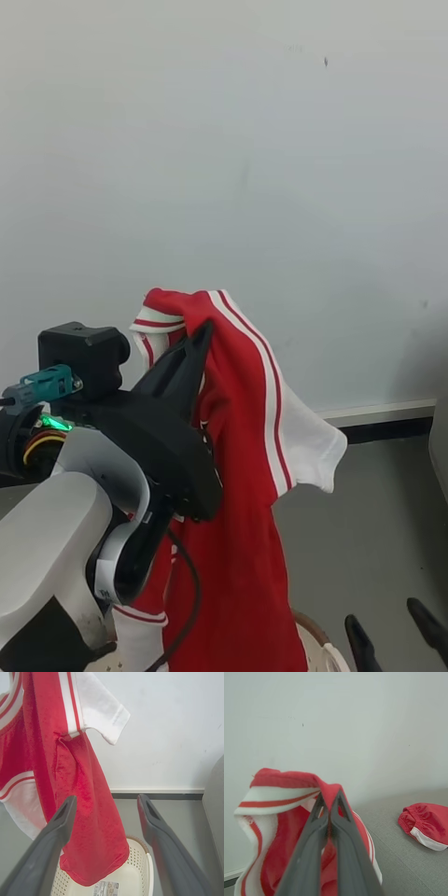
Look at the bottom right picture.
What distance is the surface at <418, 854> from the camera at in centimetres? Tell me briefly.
Close to 50.9 cm.
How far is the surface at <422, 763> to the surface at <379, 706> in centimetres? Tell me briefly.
Around 51.8 cm, point to point.
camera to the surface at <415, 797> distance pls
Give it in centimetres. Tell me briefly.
84.5 cm, roughly.
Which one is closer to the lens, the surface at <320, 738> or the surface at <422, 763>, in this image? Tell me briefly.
The surface at <320, 738> is in front.
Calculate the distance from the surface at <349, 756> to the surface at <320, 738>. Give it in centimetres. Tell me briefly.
15.8 cm
